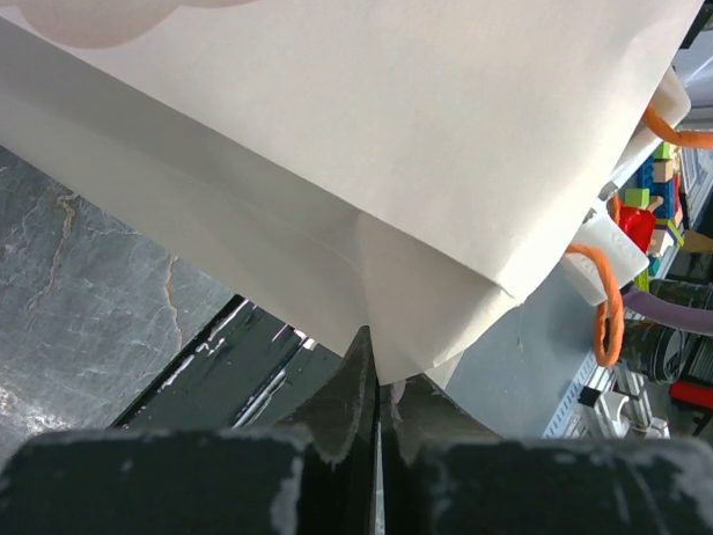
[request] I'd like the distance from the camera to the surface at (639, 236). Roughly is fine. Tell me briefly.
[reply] About 71cm.
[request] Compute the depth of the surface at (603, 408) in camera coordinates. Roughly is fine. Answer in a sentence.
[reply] I'd say 72cm.
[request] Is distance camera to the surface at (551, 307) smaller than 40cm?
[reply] nope
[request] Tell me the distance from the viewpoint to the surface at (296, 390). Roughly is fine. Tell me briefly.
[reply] Roughly 39cm from the viewpoint.
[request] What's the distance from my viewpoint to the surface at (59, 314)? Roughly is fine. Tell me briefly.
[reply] Around 28cm.
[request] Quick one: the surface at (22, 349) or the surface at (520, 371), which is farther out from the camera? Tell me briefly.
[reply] Farther: the surface at (520, 371)
